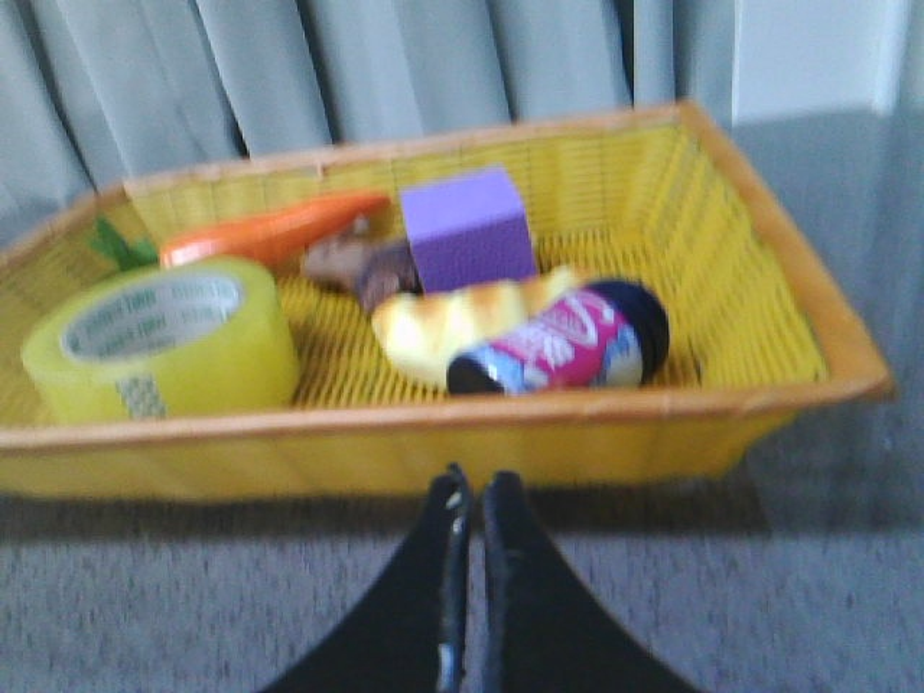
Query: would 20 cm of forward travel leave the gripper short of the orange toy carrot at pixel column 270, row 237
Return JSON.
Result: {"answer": true}
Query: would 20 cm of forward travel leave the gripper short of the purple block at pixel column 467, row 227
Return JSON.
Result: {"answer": true}
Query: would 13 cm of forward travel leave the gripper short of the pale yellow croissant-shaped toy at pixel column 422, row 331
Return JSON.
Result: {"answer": true}
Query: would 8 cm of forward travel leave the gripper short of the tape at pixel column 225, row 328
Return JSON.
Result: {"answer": true}
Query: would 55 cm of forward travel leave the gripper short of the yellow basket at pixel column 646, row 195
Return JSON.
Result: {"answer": false}
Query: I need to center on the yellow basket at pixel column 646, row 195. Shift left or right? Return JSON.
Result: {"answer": "right"}
